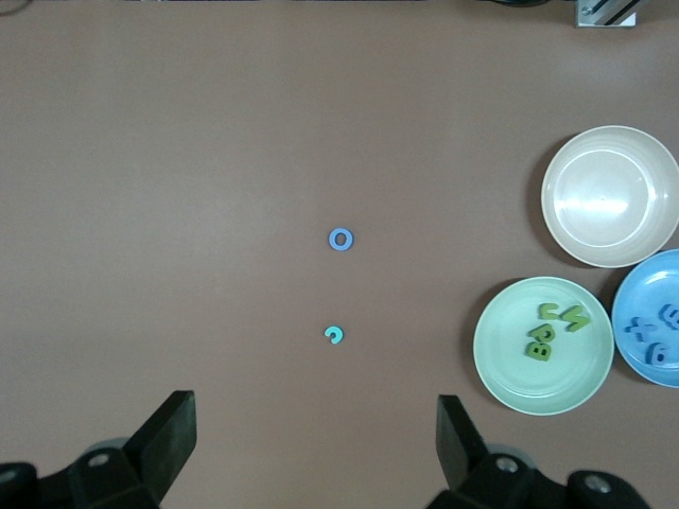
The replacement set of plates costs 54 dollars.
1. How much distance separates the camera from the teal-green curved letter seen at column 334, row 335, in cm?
Estimated at 59.8 cm.
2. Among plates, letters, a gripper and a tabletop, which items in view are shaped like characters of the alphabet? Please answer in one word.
Letters
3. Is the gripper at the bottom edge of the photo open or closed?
The gripper is open.
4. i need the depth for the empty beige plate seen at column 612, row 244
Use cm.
Depth: 59.0 cm.
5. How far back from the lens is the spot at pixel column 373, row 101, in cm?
About 59.2 cm.
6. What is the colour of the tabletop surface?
The tabletop surface is greyish brown.
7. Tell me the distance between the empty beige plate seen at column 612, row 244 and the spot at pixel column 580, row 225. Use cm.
My estimate is 5.4 cm.
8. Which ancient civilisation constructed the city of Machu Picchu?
The Inca civilisation
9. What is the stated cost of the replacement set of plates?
The replacement set of plates costs 54 dollars.
